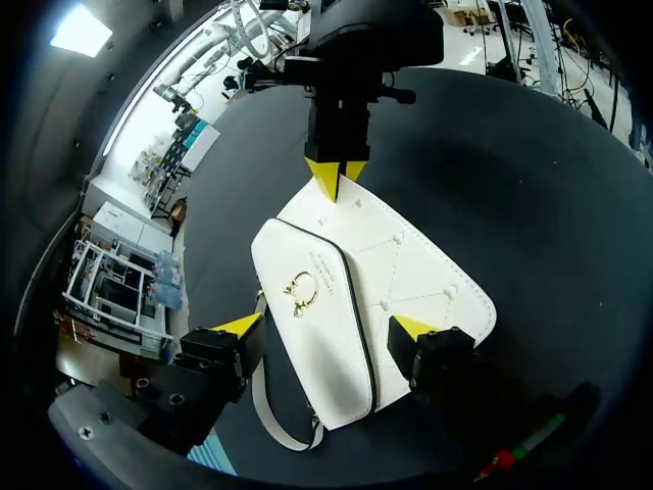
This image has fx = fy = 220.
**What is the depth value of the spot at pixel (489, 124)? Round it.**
7 in

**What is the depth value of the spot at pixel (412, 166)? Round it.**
8 in

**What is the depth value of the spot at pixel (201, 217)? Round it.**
23 in

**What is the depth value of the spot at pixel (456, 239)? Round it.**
6 in

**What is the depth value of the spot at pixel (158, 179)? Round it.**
150 in

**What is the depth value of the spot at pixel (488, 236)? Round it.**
6 in

